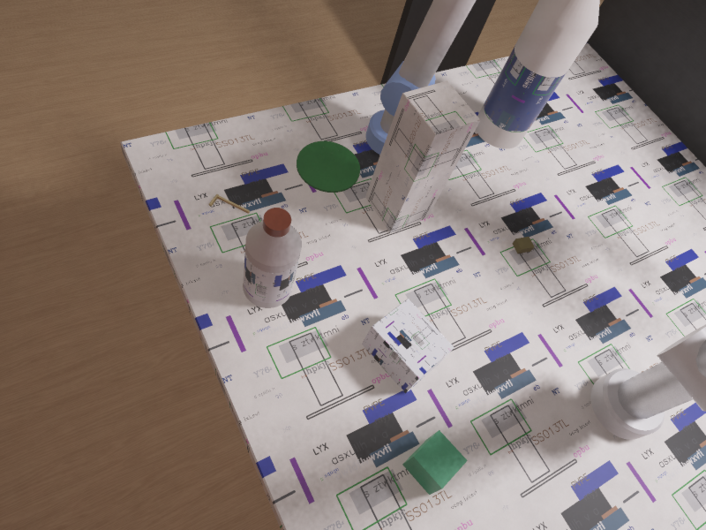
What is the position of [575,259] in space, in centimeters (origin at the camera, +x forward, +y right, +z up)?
(84.5, 34.4, 0.9)

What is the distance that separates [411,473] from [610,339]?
363 mm

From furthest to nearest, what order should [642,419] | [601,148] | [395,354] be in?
[601,148], [642,419], [395,354]

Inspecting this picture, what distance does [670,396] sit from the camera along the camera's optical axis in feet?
2.045

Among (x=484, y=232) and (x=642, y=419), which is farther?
(x=484, y=232)

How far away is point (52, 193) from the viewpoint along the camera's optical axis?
5.313ft

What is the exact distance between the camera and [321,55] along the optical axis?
7.124 feet

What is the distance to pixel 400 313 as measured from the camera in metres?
0.669

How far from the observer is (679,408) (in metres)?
0.747

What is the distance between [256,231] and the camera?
0.607 metres

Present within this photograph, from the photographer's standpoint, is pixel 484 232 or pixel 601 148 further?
pixel 601 148

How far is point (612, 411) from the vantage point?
0.686 m

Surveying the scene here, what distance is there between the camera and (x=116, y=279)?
59.94 inches

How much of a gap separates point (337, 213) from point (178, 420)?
843 millimetres

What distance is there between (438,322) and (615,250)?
1.135 ft

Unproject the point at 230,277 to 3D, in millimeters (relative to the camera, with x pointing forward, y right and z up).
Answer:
(710, -159, -17)

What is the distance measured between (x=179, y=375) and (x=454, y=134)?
105.9 centimetres
